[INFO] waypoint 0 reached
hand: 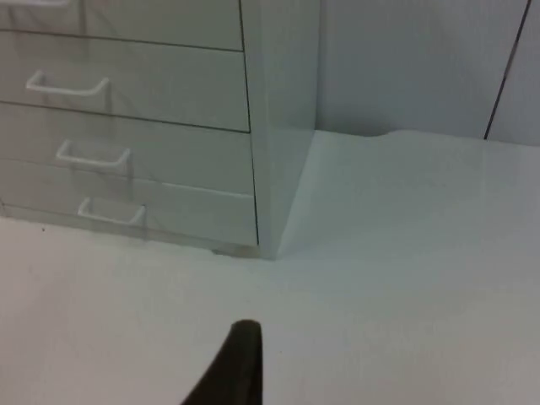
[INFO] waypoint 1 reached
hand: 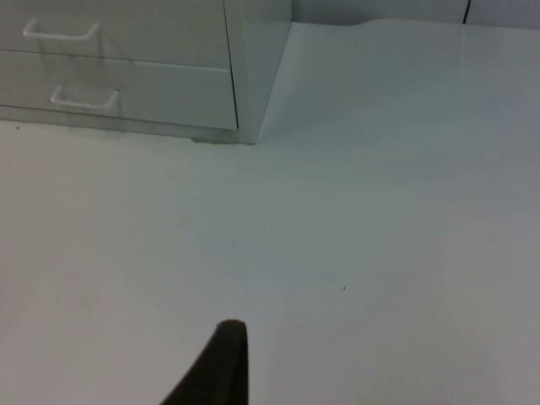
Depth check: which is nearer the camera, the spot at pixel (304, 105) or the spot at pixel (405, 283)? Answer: The spot at pixel (405, 283)
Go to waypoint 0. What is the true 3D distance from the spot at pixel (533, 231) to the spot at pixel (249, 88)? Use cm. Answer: 37.3 cm
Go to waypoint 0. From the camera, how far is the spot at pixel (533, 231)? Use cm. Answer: 58.0 cm
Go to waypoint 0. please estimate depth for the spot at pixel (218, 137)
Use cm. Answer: 45.4 cm
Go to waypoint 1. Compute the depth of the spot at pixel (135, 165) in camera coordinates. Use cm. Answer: 54.1 cm
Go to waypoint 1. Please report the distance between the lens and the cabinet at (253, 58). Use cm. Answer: 49.7 cm
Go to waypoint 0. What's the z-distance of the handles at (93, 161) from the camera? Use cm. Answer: 50.9 cm
